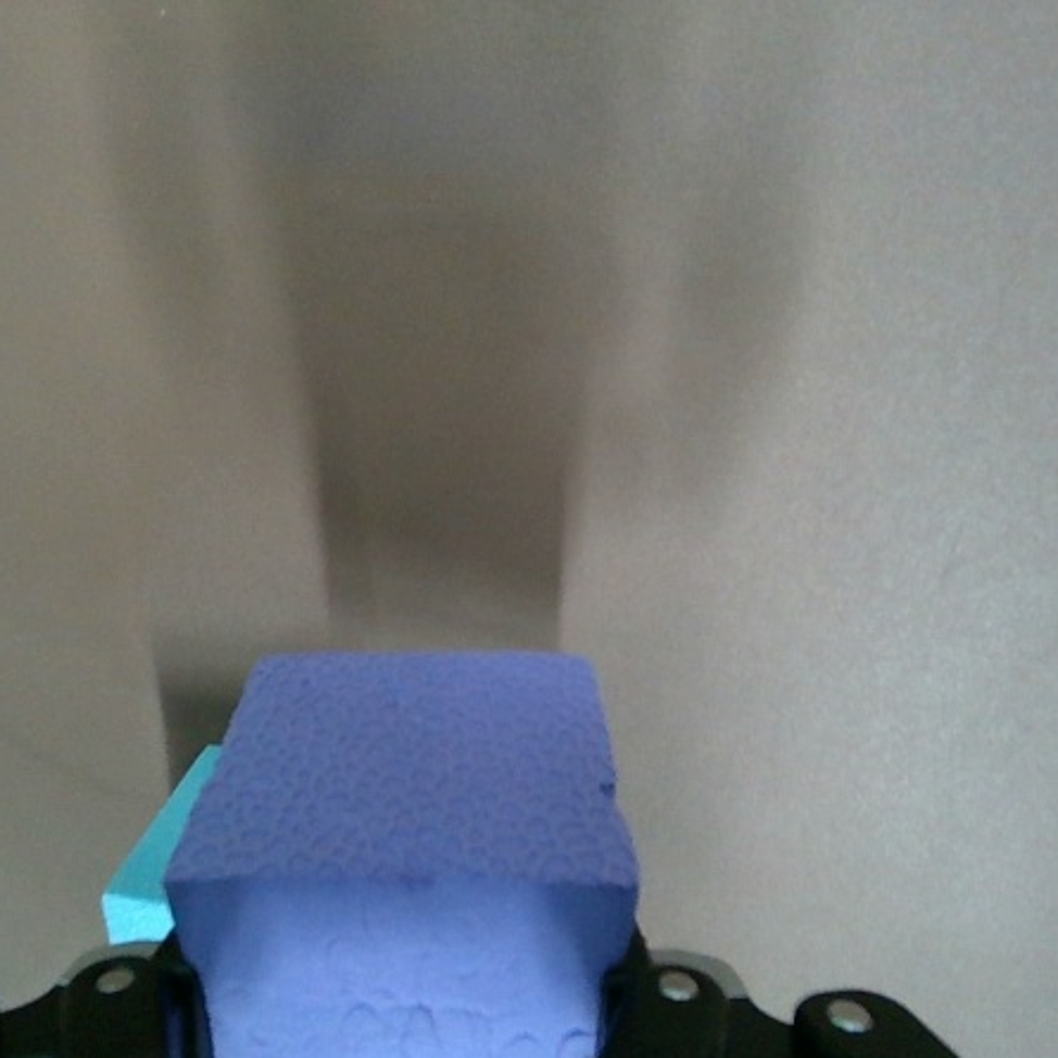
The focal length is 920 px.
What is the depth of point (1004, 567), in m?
0.191
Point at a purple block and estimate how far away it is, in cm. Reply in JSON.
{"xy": [405, 878], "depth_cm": 11.3}
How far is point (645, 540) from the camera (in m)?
0.210
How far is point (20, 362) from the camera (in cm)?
23.7
